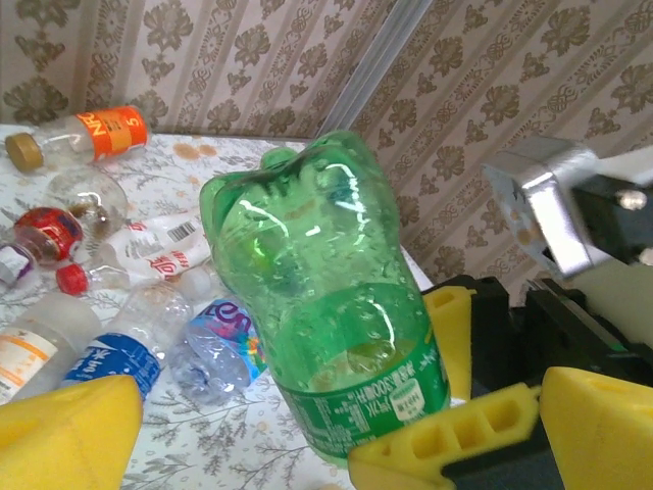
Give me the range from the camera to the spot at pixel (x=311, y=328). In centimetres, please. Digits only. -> 12
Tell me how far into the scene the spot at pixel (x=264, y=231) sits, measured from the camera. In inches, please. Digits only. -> 5
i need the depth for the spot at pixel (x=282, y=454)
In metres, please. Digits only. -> 0.40
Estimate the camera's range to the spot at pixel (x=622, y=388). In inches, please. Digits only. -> 3
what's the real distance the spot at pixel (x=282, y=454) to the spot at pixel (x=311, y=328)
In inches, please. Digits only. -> 13
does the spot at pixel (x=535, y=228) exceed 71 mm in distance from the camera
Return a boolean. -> true
